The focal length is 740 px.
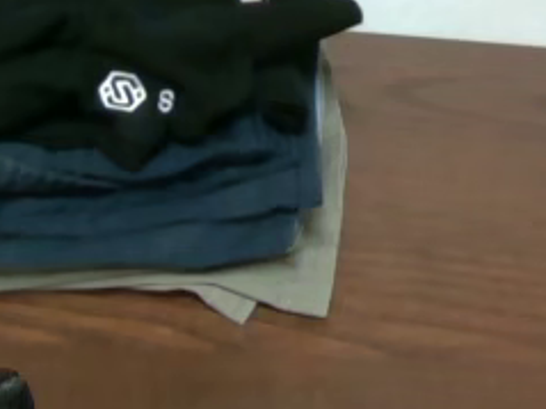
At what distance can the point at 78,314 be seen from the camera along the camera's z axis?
34.6cm

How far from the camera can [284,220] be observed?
0.338 meters

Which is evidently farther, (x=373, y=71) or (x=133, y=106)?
(x=373, y=71)

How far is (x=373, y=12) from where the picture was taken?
588mm

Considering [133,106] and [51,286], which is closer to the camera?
[133,106]

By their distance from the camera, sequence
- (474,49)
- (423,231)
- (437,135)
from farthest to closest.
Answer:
(474,49), (437,135), (423,231)

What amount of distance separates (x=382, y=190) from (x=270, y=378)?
0.147 metres

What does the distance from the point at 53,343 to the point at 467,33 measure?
1.344 ft

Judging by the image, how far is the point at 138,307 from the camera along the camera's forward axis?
349 millimetres

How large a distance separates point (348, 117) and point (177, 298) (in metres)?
0.191

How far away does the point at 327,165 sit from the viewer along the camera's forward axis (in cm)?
40.6

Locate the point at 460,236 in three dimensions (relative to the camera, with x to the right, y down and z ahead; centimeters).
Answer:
(10.0, 1.7, 39.0)

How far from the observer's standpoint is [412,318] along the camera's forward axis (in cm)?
34.2

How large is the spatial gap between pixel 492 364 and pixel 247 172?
0.138m

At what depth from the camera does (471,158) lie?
45.2cm

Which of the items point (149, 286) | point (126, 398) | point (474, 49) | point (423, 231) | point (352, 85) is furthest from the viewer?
point (474, 49)

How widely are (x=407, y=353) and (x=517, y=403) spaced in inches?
2.01

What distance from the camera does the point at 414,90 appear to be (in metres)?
0.520

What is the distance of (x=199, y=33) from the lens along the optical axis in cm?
33.7

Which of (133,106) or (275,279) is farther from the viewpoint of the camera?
(275,279)

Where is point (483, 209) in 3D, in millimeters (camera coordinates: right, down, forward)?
(119, 3, 411)

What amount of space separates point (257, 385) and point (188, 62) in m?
0.140

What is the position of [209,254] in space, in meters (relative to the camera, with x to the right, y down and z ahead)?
(-0.026, 0.021, 0.334)
